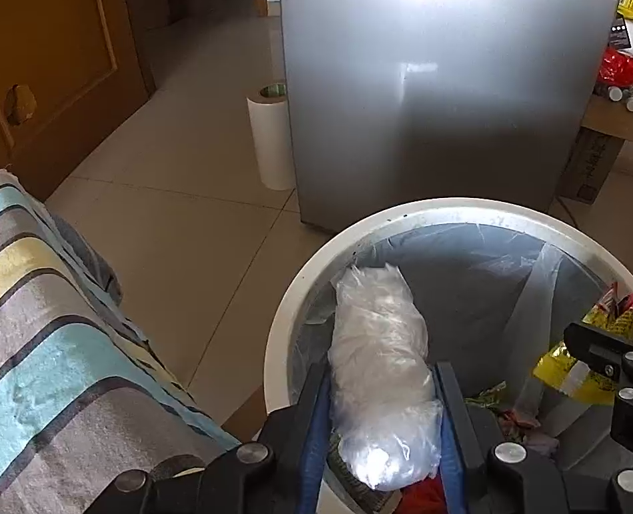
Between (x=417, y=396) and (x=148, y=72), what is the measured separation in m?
1.72

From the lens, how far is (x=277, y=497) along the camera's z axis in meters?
0.07

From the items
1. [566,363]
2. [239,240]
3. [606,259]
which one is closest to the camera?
[566,363]

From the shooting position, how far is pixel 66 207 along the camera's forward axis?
42.84 inches

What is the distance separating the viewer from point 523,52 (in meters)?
0.45

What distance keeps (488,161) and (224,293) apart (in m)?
0.56

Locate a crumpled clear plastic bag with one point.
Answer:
(379, 369)

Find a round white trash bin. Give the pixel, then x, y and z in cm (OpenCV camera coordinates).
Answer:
(316,262), at (0.0, 0.3, 24.8)

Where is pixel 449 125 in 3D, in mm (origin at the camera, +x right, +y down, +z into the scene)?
(199, -205, 582)

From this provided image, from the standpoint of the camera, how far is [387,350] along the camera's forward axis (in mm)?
105

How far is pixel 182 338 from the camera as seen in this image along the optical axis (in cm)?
76.9

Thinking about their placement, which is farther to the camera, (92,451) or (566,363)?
(566,363)

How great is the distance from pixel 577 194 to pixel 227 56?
160.2cm

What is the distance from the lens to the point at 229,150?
1181 mm

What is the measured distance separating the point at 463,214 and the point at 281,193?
787mm

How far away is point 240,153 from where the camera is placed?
3.832ft

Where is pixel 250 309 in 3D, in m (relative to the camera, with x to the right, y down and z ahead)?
(-0.132, 0.102, 0.799)

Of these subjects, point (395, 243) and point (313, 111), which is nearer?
point (395, 243)

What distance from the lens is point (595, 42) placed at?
39.4cm

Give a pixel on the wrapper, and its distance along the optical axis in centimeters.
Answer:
(594, 389), 15.5 centimeters

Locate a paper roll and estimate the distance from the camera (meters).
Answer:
[273,135], 0.904 meters

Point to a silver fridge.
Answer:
(443, 69)
